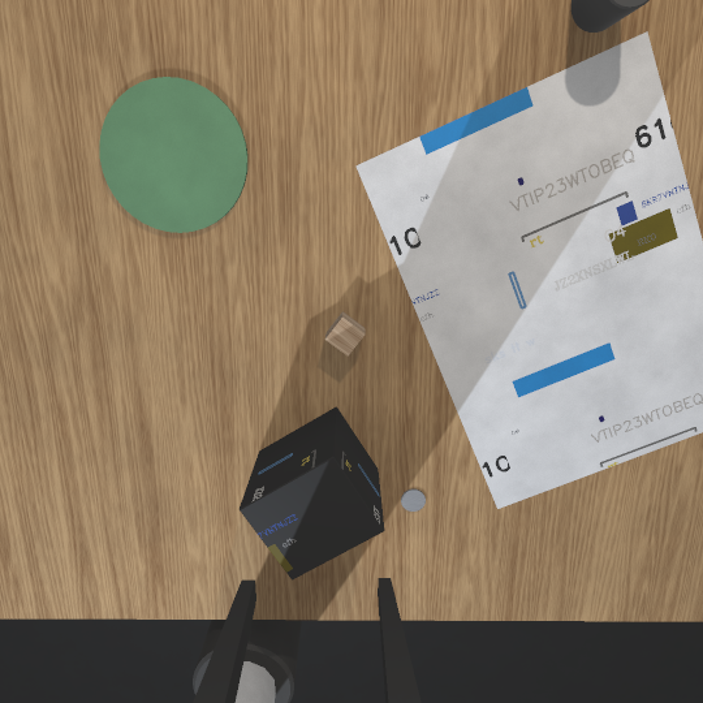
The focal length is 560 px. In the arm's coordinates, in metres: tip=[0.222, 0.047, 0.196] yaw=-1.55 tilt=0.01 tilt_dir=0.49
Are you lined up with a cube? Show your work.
Cube: pixel (345, 333)
Spot straight below the gripper: (337, 343)
Error right in the picture ≈ 0.006 m
Error up in the picture ≈ 0.013 m
Picture right, in the arm's axes = (cos(yaw), sin(yaw)) = (cos(-1.55), sin(-1.55)) = (0.021, -1.000)
Picture up, in the arm's axes = (-sin(yaw), cos(yaw)) = (1.000, 0.021)
Move = error right × picture right + error up × picture up = 0.006 × (0.021, -1.000) + 0.013 × (1.000, 0.021) = (0.013, -0.006) m
New position = tip + move = (0.222, 0.047) + (0.013, -0.006) = (0.235, 0.041) m
Distance to move = √(0.013² + (-0.006)²) = 0.014 m
Lined up (within 0.02 m)? 0.014 < 0.02, so yes
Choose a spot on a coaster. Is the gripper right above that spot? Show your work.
Coaster: pixel (173, 155)
Spot straight below the gripper: (337, 343)
Error right in the picture ≈ -0.111 m
Error up in the picture ≈ 0.136 m
Picture right, in the arm's axes = (cos(yaw), sin(yaw)) = (cos(-1.55), sin(-1.55)) = (0.021, -1.000)
Picture up, in the arm's axes = (-sin(yaw), cos(yaw)) = (1.000, 0.021)
Move = error right × picture right + error up × picture up = -0.111 × (0.021, -1.000) + 0.136 × (1.000, 0.021) = (0.134, 0.114) m
New position = tip + move = (0.222, 0.047) + (0.134, 0.114) = (0.356, 0.161) m
Distance to move = √(0.134² + 0.114²) = 0.176 m
Lined up (within 0.02 m)? 0.176 ≥ 0.02, so no
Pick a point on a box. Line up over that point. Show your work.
Box: pixel (314, 495)
Spot straight below the gripper: (337, 343)
Error right in the picture ≈ -0.015 m
Error up in the picture ≈ -0.079 m
Picture right, in the arm's axes = (cos(yaw), sin(yaw)) = (cos(-1.55), sin(-1.55)) = (0.021, -1.000)
Picture up, in the arm's axes = (-sin(yaw), cos(yaw)) = (1.000, 0.021)
Move = error right × picture right + error up × picture up = -0.015 × (0.021, -1.000) + (-0.079) × (1.000, 0.021) = (-0.079, 0.013) m
New position = tip + move = (0.222, 0.047) + (-0.079, 0.013) = (0.143, 0.060) m
Distance to move = √((-0.079)² + 0.013²) = 0.080 m
Lined up to begin with (within 0.02 m)? 0.080 ≥ 0.02, so no
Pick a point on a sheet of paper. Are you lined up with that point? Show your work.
Sheet of paper: pixel (561, 274)
Spot straight below the gripper: (337, 343)
Error right in the picture ≈ 0.166 m
Error up in the picture ≈ 0.052 m
Picture right, in the arm's axes = (cos(yaw), sin(yaw)) = (cos(-1.55), sin(-1.55)) = (0.021, -1.000)
Picture up, in the arm's axes = (-sin(yaw), cos(yaw)) = (1.000, 0.021)
Move = error right × picture right + error up × picture up = 0.166 × (0.021, -1.000) + 0.052 × (1.000, 0.021) = (0.055, -0.165) m
New position = tip + move = (0.222, 0.047) + (0.055, -0.165) = (0.277, -0.118) m
Distance to move = √(0.055² + (-0.165)²) = 0.174 m
Lined up (within 0.02 m)? 0.174 ≥ 0.02, so no
